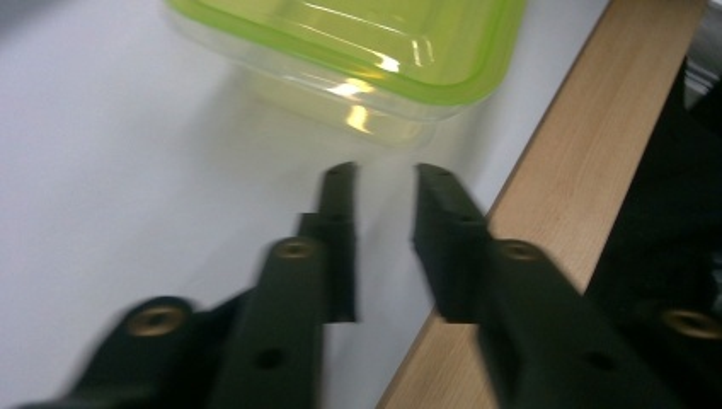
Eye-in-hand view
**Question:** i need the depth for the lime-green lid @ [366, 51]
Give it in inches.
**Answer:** 7.0 inches

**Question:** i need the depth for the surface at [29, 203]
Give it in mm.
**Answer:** 133 millimeters

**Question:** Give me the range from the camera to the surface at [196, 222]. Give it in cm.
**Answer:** 13.7 centimeters

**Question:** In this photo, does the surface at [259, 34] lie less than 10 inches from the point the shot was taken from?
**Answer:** yep

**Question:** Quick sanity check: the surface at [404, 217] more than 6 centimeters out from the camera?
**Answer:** yep

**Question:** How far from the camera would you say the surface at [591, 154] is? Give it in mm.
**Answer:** 188 millimeters

